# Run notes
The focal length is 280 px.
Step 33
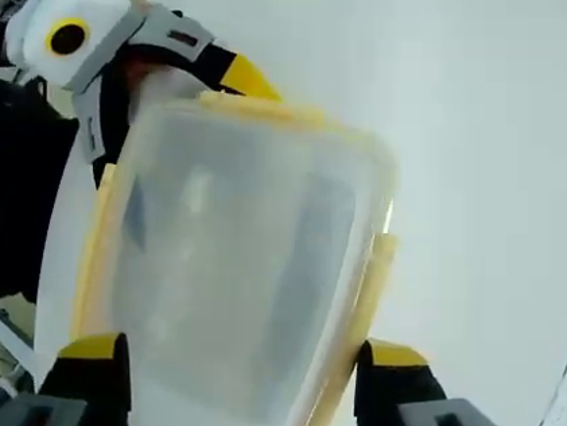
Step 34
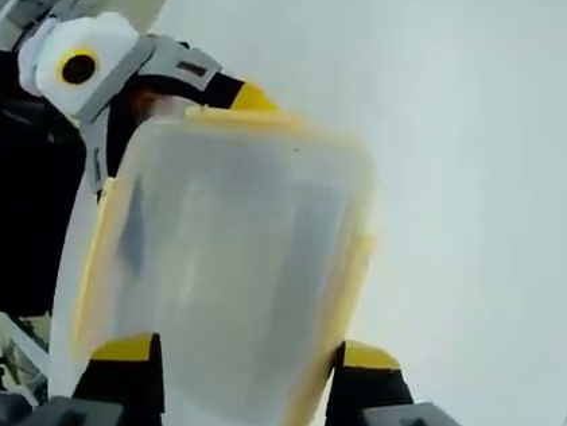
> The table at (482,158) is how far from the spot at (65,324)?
Roughly 41.5 centimeters in a straight line.
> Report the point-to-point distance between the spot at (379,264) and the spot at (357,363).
Just about 10.2 centimeters.
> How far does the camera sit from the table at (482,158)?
It's about 18.1 centimeters away.
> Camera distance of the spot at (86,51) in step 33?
The depth is 12.4 centimeters.
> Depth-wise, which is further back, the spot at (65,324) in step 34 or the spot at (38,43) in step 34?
I'd go with the spot at (65,324) in step 34.
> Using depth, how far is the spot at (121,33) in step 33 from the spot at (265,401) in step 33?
Estimated: 27.2 centimeters.
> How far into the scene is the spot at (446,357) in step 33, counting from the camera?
16.6 centimeters or so.
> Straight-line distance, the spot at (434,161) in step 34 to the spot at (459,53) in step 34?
They're about 12.7 centimeters apart.
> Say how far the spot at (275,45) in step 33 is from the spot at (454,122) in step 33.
roughly 16.2 centimeters
